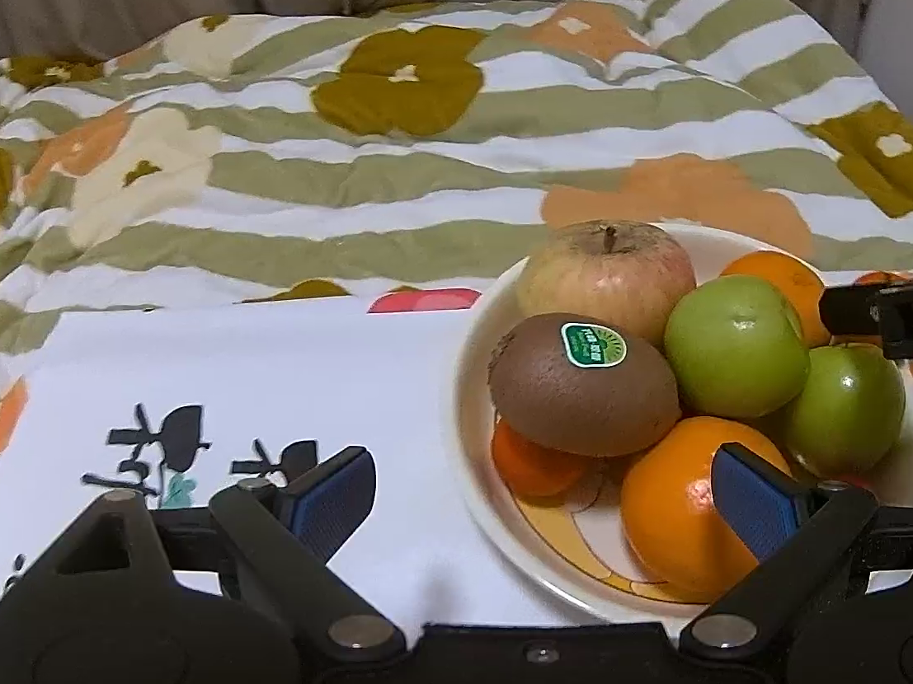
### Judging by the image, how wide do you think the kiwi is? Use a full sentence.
The breadth of the kiwi is about 42 millimeters.

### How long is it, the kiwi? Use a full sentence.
In real life, the kiwi is about 64 millimeters long.

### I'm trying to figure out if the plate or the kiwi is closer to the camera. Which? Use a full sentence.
Of the plate and the kiwi, nearest the camera position is the kiwi.

